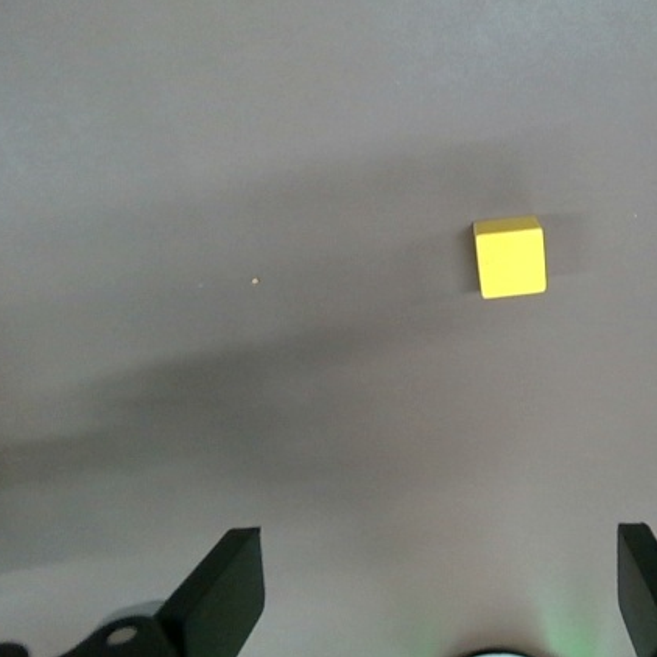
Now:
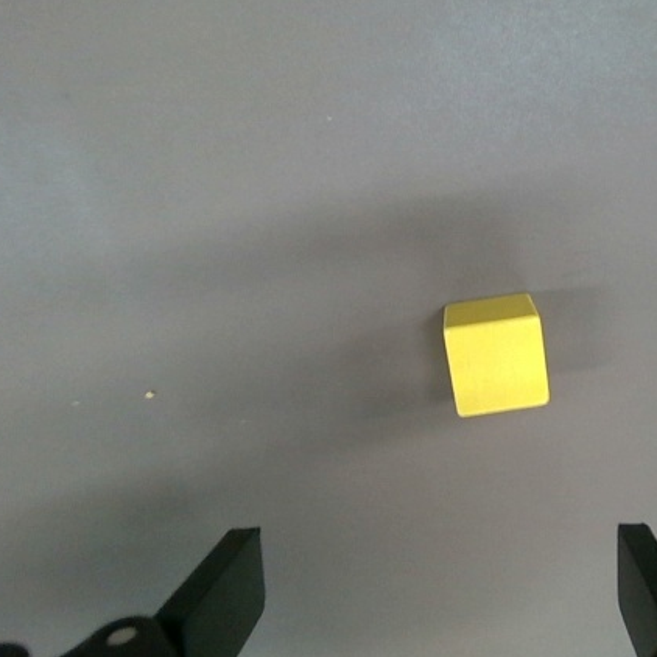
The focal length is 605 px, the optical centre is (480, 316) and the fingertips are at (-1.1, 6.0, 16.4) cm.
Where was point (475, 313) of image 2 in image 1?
[496, 227]
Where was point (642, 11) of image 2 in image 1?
[624, 15]
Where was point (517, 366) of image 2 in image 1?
[525, 264]
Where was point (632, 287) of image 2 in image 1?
[609, 214]
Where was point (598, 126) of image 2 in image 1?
[589, 97]
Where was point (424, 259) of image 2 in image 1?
[459, 188]
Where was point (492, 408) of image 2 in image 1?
[506, 293]
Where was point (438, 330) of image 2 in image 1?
[469, 239]
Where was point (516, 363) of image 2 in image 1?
[524, 262]
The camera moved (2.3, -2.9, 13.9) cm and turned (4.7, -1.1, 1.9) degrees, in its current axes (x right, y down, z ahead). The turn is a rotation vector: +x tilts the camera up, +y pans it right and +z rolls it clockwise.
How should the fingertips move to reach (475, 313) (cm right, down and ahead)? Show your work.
Same point in image 1: (496, 227)
Lens distortion: small
With the camera's turn undone = (496, 227) rotated by (-4.7, 1.1, -1.9) degrees = (505, 276)
Shift in y = 276 - 313 = -37 px
Pixels from centre = 276 - 316 = -40 px
Depth = (focal length · move down - pixels from centre · move ahead) / shift = (605 · (-2.9) - (-40) · 13.9) / (-37) = (-1754.5 - (-556)) / (-37) = -1198.5 / (-37) = 32.4 cm
Right of the camera = (x - centre x) · depth / focal length = (475 - 480) · 32.4 / 605 = -0.3 cm
Down from the camera = (y - centre y) · depth / focal length = (313 - 316) · 32.4 / 605 = -0.2 cm
From the fingertips = (right, down, depth) - fingertips = (-0.3, -0.2, 32.4) - (-1.1, 6.0, 16.4) = (0.8, -6.2, 16.0) cm
Would the fingertips close on that exact spot? no
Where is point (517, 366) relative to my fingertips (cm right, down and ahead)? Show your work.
Same point in image 1: (525, 264)
Lens distortion: small
With the camera's turn undone = (525, 264) rotated by (-4.7, 1.1, -1.9) degrees = (536, 312)
Shift in y = 312 - 366 = -54 px
Pixels from centre = 312 - 316 = -4 px
Depth = (focal length · move down - pixels from centre · move ahead) / shift = (605 · (-2.9) - (-4) · 13.9) / (-54) = (-1754.5 - (-55.6)) / (-54) = -1698.9 / (-54) = 31.5 cm
Right of the camera = (x - centre x) · depth / focal length = (517 - 480) · 31.5 / 605 = 1.9 cm
Down from the camera = (y - centre y) · depth / focal length = (366 - 316) · 31.5 / 605 = 2.6 cm
From the fingertips = (right, down, depth) - fingertips = (1.9, 2.6, 31.5) - (-1.1, 6.0, 16.4) = (3.0, -3.4, 15.1) cm
Would the fingertips close on that exact spot? no
